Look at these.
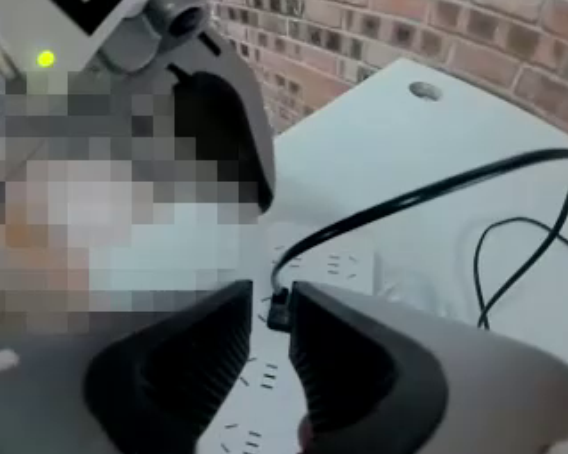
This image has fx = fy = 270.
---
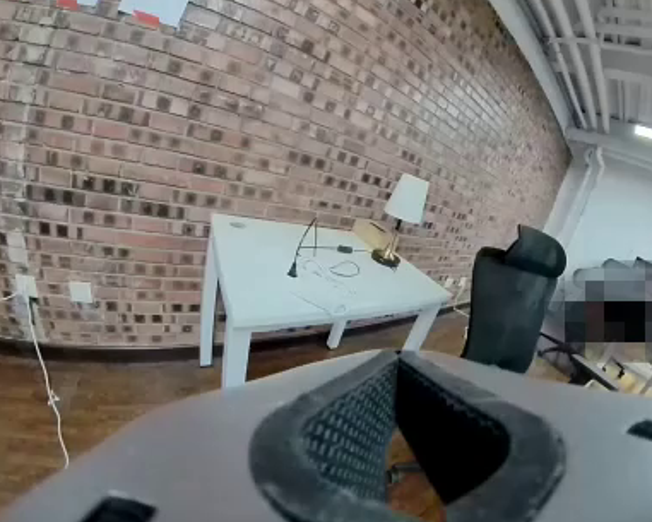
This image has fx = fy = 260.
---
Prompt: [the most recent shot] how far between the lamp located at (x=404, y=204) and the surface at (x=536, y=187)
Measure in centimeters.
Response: About 249.1 cm.

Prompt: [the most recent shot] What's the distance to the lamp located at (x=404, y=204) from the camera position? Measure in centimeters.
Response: About 94.2 cm.

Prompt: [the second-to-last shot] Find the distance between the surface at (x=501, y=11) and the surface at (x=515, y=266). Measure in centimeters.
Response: About 36.9 cm.

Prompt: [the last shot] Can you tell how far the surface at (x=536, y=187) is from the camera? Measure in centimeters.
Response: About 221.7 cm.

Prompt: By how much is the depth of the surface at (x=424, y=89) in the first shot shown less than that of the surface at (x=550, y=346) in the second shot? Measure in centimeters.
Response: 169.5 cm.

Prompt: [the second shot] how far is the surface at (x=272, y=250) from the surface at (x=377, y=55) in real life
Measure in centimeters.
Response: About 93.0 cm.

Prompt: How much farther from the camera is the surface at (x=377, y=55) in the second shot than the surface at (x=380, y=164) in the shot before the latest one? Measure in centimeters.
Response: 60.6 cm.

